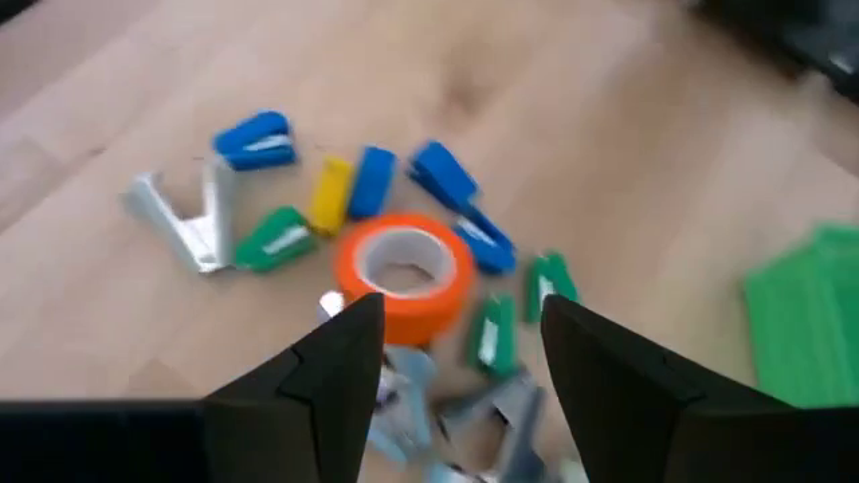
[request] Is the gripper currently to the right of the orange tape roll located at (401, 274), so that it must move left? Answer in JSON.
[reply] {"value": true}
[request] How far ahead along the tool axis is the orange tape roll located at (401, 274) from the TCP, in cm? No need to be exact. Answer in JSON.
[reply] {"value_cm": 11}
